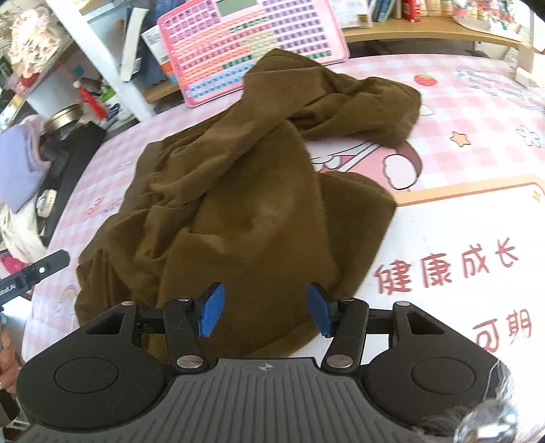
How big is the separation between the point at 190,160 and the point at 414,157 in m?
0.22

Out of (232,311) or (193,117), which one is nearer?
(232,311)

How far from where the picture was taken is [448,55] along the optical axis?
0.957ft

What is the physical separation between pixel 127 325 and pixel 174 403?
0.04 metres

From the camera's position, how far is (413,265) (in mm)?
171

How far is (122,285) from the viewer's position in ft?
0.73

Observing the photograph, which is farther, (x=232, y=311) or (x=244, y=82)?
(x=244, y=82)

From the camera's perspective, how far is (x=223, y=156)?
211 millimetres

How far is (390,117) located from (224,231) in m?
0.20

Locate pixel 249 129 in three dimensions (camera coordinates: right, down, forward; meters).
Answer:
(-0.014, -0.087, 0.214)

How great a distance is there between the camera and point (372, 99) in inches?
8.68

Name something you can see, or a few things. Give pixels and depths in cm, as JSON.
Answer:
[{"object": "crumpled olive-brown velvety garment", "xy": [245, 204], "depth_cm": 20.6}]

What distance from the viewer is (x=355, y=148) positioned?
9.85 inches

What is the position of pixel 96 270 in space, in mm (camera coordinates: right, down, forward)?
(-186, 48, 235)

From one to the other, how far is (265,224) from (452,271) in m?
0.15

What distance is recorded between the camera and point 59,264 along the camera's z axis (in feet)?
0.61

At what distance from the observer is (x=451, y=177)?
19.2 cm

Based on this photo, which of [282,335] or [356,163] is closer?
[282,335]
